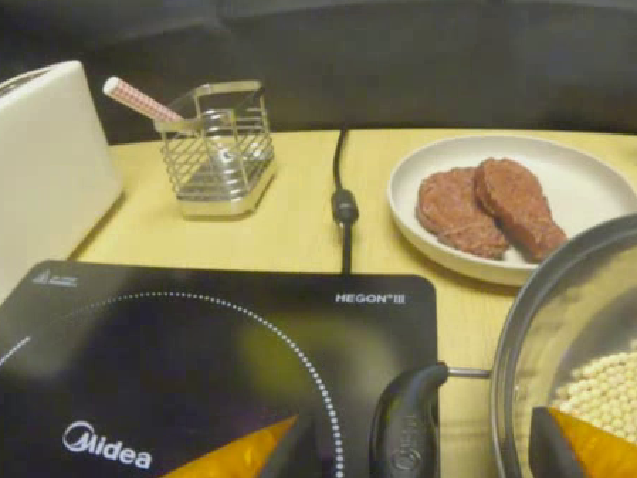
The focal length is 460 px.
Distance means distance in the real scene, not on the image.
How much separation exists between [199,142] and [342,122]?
20.3cm

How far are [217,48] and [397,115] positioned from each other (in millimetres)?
233

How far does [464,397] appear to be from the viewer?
22.5 centimetres

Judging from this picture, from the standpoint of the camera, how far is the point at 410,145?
1.572 ft

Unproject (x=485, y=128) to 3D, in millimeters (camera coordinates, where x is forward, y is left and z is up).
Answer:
(496, -195, 151)

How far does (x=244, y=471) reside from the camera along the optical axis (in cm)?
11.1

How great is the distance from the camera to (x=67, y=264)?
27.4 centimetres

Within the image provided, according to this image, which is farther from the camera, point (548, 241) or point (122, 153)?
point (122, 153)

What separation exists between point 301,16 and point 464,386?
441mm

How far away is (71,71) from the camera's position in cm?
35.5

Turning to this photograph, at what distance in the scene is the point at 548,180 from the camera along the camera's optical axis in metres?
0.368

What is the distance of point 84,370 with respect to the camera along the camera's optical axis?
7.69 inches

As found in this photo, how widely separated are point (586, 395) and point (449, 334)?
0.097m

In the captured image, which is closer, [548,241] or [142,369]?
[142,369]

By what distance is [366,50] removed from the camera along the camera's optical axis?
0.459 metres

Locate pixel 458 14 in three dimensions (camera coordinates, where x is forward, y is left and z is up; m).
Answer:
(0.414, -0.139, 0.275)

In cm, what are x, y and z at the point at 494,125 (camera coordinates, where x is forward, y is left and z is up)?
(49.1, -20.4, 15.4)

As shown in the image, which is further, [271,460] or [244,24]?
[244,24]

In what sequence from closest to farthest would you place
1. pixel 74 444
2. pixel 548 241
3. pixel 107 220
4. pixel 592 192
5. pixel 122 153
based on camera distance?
pixel 74 444 → pixel 548 241 → pixel 592 192 → pixel 107 220 → pixel 122 153

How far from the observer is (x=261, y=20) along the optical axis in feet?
1.487

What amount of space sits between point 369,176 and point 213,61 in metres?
0.253

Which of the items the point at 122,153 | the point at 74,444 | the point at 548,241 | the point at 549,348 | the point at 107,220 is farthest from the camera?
the point at 122,153

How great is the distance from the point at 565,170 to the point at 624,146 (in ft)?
0.456
